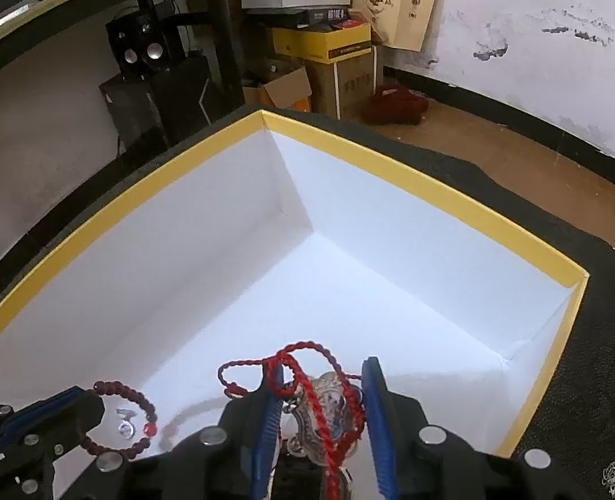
> i need the depth for pixel <130, 98>
Report lengths in inches.
34.0
> From where the camera is, is pixel <411, 334> the more distant one compared to pixel <347, 233>? Answer yes or no.
No
> What's the camera's distance to pixel <240, 164>? Report lengths in inches.
10.0
